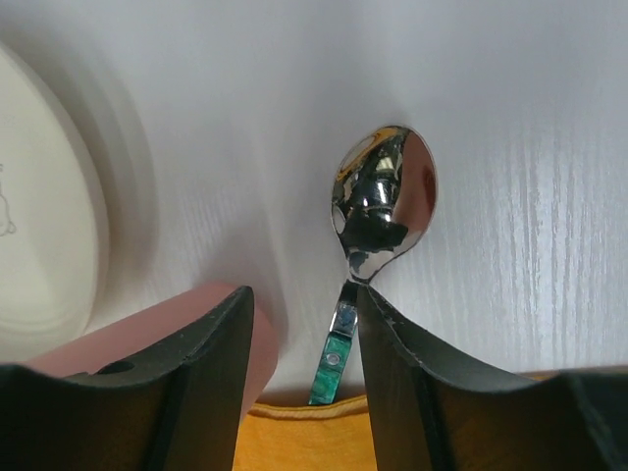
Nudging the plate at <53, 215> so it sits further from the image's vertical centre line means moving it which way, right or left?
left
Suppose two grippers wait at opposite side edges of the image. Which one, right or left, has the shorter reach to the plate at <53, 215>?
left
